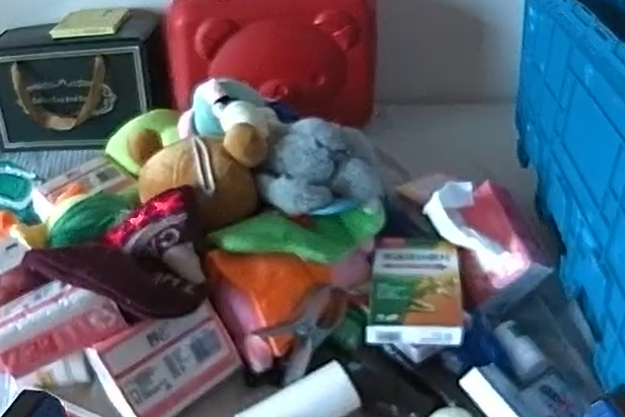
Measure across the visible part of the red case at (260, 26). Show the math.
Real span ≈ 29.8 cm
Endpoints: (165, 17), (376, 37)
Span in the image = √((376 - 165)² + (37 - 17)²) = 212 px
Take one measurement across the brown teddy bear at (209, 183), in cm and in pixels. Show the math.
Real span ≈ 12.1 cm
Endpoints: (138, 178), (256, 187)
Span in the image = √((256 - 138)² + (187 - 178)²) = 118 px
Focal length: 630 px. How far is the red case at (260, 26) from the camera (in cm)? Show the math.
Depth = focal length · real span / span in the image = 630 · 29.8 / 212 = 88.6 cm
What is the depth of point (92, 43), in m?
0.845
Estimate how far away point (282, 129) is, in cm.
62.5
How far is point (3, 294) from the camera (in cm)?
53.3
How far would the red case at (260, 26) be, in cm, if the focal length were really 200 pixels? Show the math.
Depth = focal length · real span / span in the image = 200 · 29.8 / 212 = 28.1 cm
